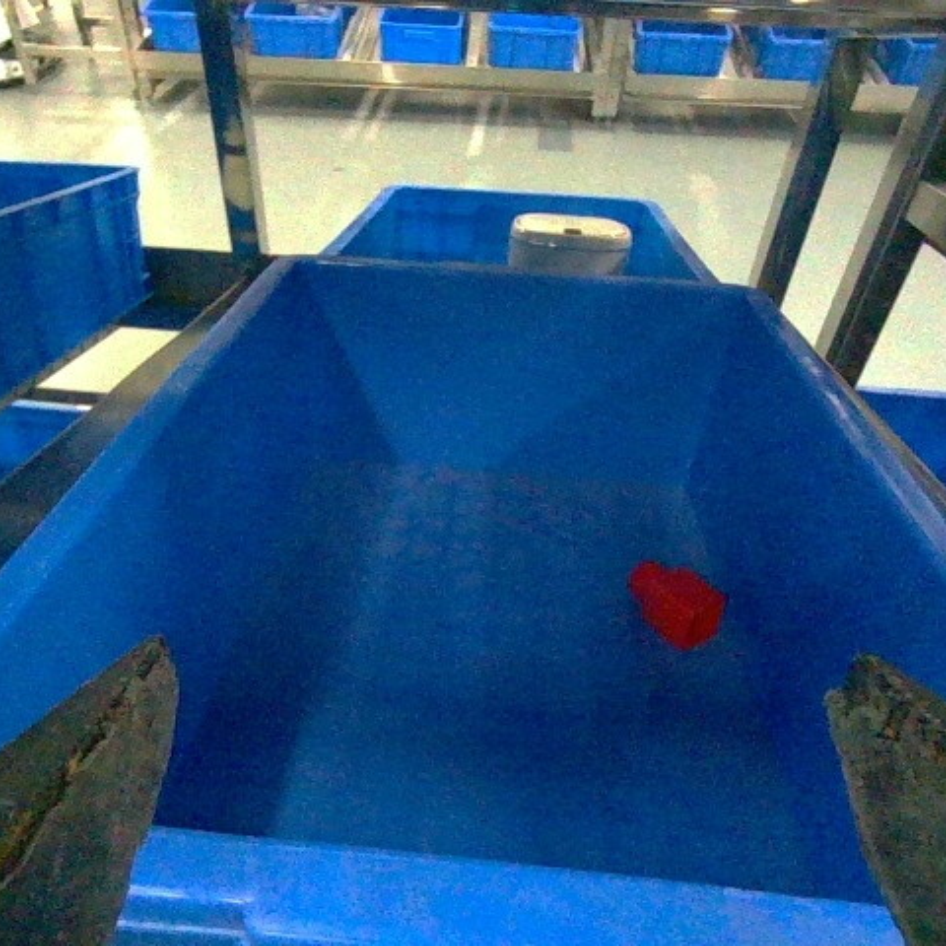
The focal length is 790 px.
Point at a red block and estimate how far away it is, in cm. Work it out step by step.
Position in the image: (678, 606)
Opposite edges: (640, 564), (712, 636)
Size in the image = sqrt((712 - 640)^2 + (636 - 564)^2) = 102 px
Real size ≈ 6.4 cm
Depth = focal length * real size / size in the image = 790 * 6.4 / 102 = 49.6 cm
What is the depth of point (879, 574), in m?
0.344
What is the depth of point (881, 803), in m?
0.090
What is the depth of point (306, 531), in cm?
58.9
